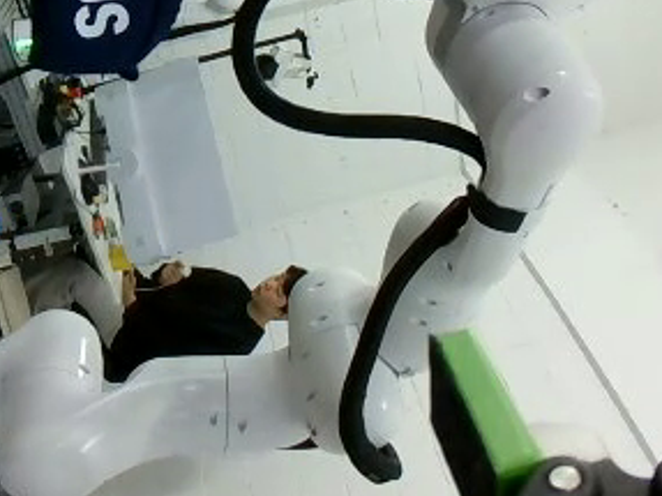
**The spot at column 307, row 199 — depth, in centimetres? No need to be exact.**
The camera sees the spot at column 307, row 199 at a depth of 424 cm.

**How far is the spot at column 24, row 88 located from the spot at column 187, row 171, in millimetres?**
The distance from the spot at column 24, row 88 to the spot at column 187, row 171 is 538 mm.

